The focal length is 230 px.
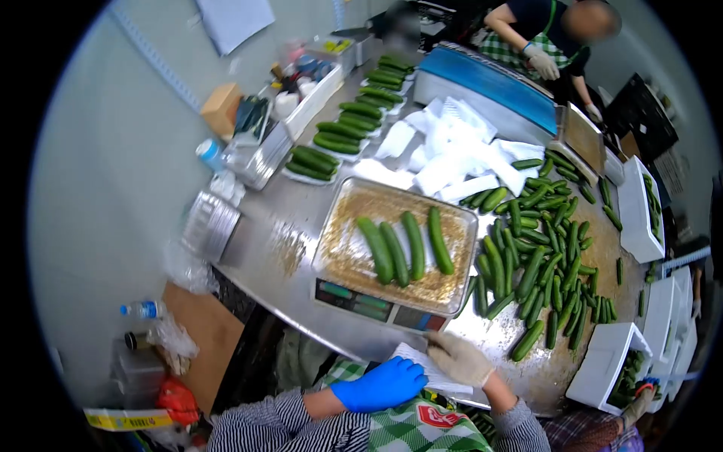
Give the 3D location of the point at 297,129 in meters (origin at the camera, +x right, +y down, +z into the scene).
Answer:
(-0.256, -0.321, 0.665)

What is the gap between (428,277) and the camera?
0.473 metres

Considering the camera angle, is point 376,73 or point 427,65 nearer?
point 427,65

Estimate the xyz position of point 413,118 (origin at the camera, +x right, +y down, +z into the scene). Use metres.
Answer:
(0.121, -0.370, 0.707)

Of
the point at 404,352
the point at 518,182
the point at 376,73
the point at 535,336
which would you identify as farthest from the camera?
the point at 376,73

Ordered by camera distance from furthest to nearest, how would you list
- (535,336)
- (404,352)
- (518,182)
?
(518,182) > (535,336) > (404,352)

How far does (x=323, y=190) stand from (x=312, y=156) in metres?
0.107

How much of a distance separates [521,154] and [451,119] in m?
0.262

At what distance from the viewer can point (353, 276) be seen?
1.537 ft

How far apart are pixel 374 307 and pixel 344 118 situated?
1.872 ft

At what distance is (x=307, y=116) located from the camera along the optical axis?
2.198ft

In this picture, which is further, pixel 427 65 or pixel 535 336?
pixel 427 65

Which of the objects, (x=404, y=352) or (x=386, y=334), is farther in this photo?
(x=386, y=334)

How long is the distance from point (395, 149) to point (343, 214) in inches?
10.57

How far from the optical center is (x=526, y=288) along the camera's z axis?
521 millimetres

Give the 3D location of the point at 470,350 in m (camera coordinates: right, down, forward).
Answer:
(0.161, 0.210, 0.335)

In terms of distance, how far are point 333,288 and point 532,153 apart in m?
0.736

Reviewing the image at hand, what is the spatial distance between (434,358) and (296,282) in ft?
1.285

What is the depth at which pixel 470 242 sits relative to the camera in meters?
0.486

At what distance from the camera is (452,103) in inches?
25.34

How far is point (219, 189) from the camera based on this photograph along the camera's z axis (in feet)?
1.982

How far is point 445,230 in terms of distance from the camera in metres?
0.508

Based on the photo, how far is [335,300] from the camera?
0.520 metres
